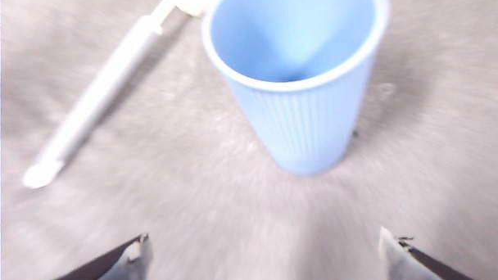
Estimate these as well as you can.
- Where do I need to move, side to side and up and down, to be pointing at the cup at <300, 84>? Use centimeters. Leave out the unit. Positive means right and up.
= 1.3, 5.2
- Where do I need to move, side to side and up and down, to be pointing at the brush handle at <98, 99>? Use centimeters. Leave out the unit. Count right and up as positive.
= -13.7, 1.9
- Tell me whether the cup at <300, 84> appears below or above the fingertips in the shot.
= above
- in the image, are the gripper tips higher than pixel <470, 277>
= yes
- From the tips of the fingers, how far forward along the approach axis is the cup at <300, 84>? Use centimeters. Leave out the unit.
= 3.7
